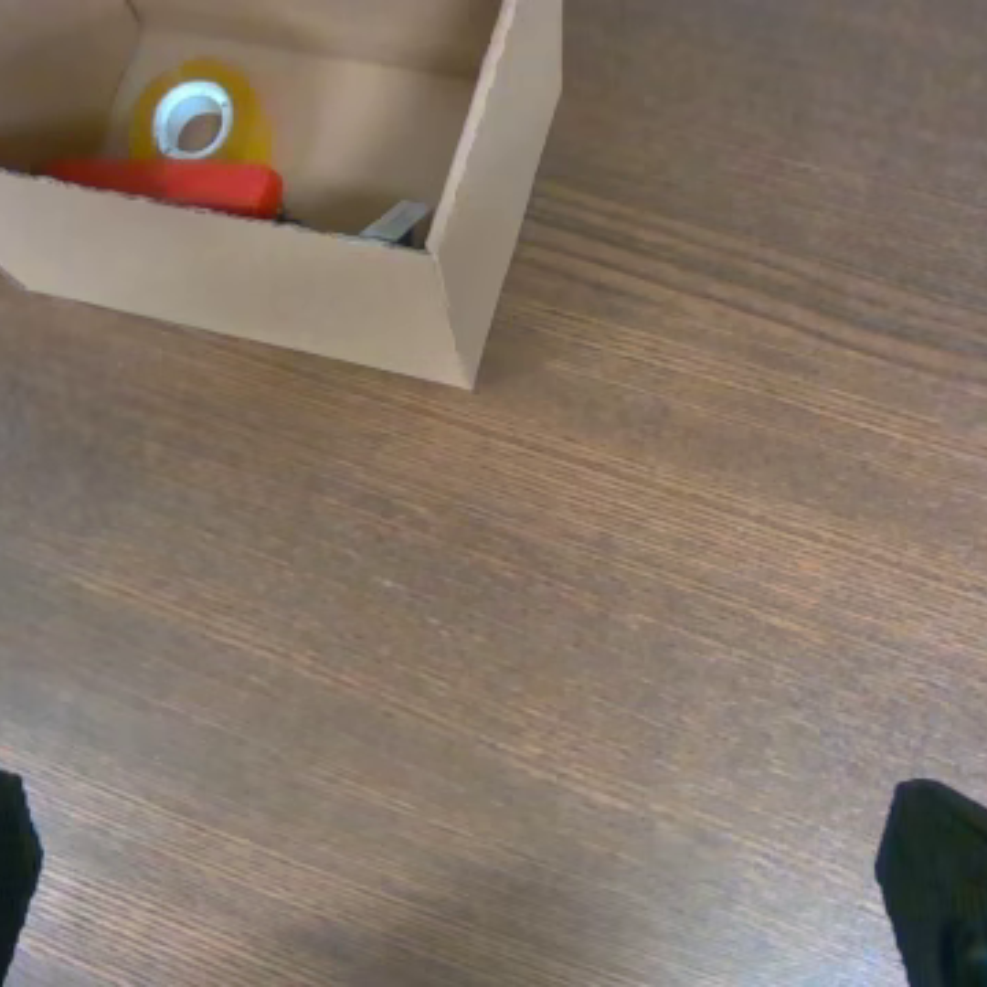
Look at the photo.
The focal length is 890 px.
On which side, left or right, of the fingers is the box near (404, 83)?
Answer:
For the box, it's left.
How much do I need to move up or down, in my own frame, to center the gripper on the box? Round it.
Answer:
7 cm up relative to the gripper axis.
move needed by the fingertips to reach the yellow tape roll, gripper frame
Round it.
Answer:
Travel 8 cm left, 5 cm up and 32 cm forward.
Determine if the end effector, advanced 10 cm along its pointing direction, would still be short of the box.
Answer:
Yes.
